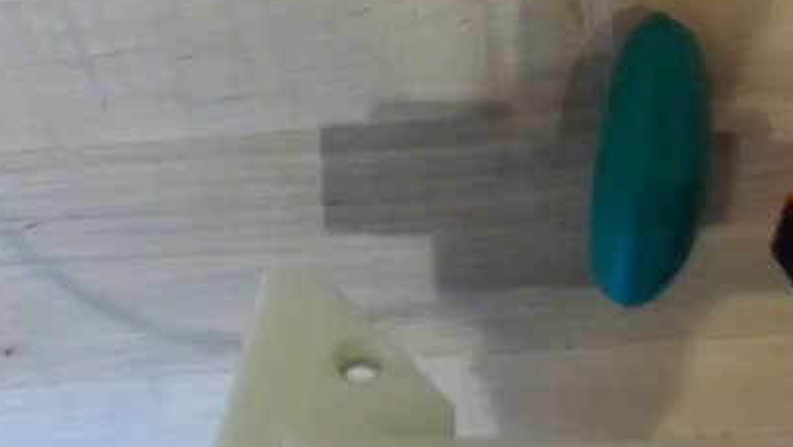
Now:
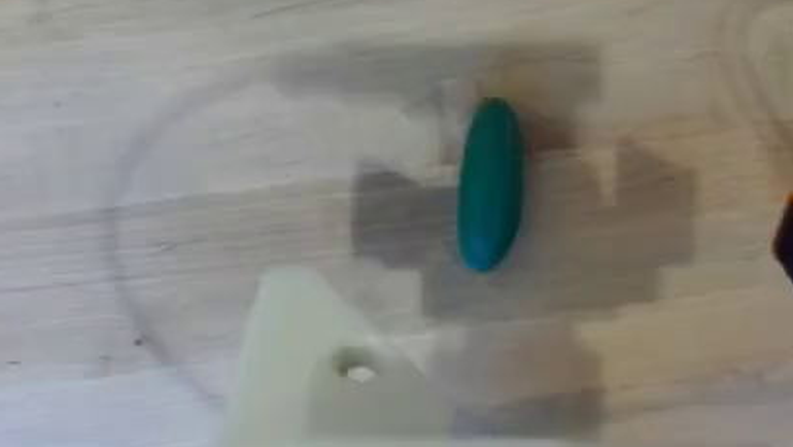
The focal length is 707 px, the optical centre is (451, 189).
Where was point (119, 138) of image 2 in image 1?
out of view
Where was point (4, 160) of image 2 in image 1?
out of view
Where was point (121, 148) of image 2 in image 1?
out of view
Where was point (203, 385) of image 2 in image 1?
[114, 408]
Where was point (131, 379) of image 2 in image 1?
[7, 397]
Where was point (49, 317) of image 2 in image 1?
out of view
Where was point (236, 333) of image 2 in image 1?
[155, 346]
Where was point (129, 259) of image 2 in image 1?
out of view
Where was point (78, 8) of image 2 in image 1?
out of view
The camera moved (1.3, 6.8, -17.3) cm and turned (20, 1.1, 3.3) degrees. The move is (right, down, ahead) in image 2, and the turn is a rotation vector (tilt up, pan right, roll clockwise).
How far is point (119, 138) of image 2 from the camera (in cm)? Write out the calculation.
Same point in image 1: out of view, so can't triangulate
Depth by eye ≈ 38.2 cm
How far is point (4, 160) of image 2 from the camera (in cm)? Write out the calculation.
Same point in image 1: out of view, so can't triangulate
Depth by eye ≈ 38.0 cm
